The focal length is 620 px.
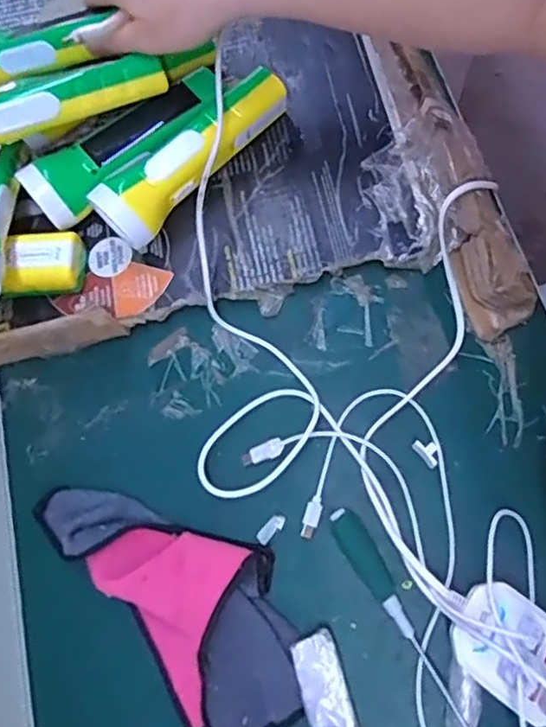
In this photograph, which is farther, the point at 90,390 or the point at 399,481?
the point at 90,390

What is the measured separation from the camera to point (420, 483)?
42.5cm

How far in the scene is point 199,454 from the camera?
45.0 cm

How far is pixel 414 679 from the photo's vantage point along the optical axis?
406 millimetres

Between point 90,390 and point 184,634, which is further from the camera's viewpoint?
point 90,390

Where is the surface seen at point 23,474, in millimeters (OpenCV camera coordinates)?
(-167, 71, 469)

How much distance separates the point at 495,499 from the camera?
418 millimetres

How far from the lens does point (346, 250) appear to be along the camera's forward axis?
1.500 ft

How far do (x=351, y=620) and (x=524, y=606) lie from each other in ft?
0.35

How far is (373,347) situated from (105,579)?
0.22 meters

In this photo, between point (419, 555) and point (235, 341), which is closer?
point (419, 555)

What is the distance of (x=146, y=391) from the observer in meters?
0.47

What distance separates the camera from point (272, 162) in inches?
19.01

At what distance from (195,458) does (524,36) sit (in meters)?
0.35

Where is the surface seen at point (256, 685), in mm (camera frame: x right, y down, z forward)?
(-7, 188, 413)

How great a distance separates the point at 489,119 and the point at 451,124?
88.0cm

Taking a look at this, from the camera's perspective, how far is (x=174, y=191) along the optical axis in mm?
448

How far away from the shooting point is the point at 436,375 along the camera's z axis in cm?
44.0

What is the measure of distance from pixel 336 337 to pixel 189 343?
10.7 centimetres

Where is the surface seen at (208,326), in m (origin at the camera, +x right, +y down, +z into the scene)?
(-0.046, -0.030, 0.470)

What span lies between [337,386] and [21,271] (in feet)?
0.77
